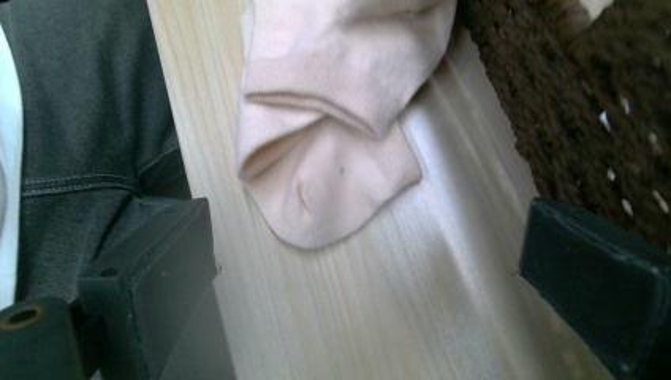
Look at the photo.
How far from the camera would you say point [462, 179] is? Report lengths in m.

roughly 0.150 meters

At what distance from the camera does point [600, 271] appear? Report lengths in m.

roughly 0.069 meters

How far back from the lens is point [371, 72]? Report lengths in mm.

roughly 142 millimeters

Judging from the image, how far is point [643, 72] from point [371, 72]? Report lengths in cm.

roughly 8.6 centimeters

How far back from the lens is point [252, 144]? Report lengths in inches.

roughly 5.7 inches

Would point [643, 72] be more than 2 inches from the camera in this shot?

yes

